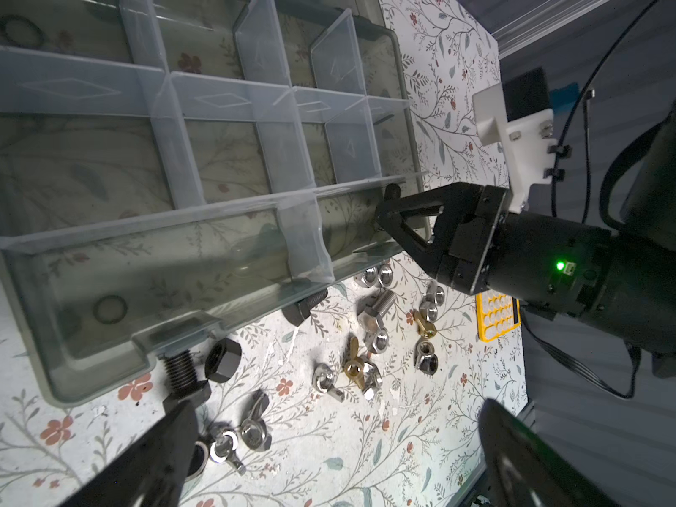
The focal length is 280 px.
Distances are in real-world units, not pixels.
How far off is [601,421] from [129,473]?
2.520ft

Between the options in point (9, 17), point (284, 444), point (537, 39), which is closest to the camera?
point (9, 17)

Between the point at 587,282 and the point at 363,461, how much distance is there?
25.1 centimetres

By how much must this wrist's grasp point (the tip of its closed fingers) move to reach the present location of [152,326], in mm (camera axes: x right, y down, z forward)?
(-116, -8, 84)

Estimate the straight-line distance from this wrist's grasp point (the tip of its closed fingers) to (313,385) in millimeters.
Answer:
172

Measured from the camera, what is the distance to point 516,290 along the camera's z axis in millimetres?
190

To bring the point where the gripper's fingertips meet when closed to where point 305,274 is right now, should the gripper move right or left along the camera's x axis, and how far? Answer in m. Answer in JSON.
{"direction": "left", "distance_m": 0.025}

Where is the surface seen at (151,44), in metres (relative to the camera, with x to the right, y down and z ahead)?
(-0.095, -0.099, 0.144)

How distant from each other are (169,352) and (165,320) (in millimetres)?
47

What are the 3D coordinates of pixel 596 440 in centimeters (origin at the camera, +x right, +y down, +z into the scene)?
(49.7, 33.7, 54.7)

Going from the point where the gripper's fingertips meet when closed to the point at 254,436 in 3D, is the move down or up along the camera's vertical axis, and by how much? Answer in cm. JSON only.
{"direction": "down", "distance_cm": 7.4}

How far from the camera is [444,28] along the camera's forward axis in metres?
0.445

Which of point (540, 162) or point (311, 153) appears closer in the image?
point (540, 162)

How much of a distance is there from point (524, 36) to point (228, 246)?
73.0cm

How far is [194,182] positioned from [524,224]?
203 mm

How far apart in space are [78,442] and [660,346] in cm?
32.1

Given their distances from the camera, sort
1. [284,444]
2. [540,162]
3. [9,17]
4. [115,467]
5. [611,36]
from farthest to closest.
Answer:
[611,36] → [284,444] → [540,162] → [9,17] → [115,467]

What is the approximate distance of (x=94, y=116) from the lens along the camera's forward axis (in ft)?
0.539

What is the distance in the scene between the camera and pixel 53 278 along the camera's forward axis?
0.493ft

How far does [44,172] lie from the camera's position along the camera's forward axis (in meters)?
0.150

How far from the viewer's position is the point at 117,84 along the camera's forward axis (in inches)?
5.63

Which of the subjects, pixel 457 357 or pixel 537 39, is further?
pixel 537 39

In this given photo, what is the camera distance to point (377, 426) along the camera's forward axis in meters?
0.306

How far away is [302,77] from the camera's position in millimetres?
262

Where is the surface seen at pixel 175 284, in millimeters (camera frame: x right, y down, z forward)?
(-107, 19, 187)

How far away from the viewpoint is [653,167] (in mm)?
143

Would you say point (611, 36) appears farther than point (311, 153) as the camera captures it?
Yes
